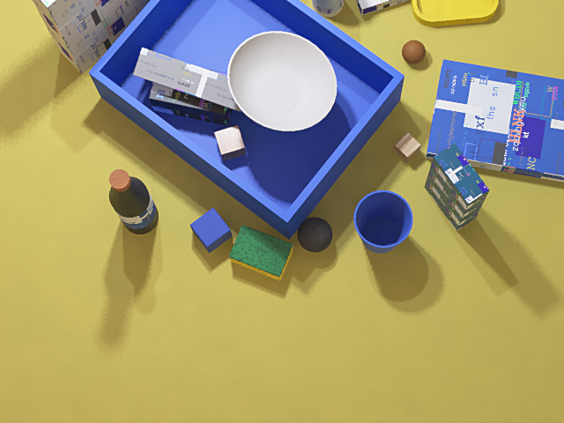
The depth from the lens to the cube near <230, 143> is 2.09 m.
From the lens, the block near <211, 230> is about 2.06 m away.
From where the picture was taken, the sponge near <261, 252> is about 2.05 m away.
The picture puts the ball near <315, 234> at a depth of 2.04 m.
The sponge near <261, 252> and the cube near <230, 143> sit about 0.19 m from each other.
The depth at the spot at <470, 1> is 2.18 m.
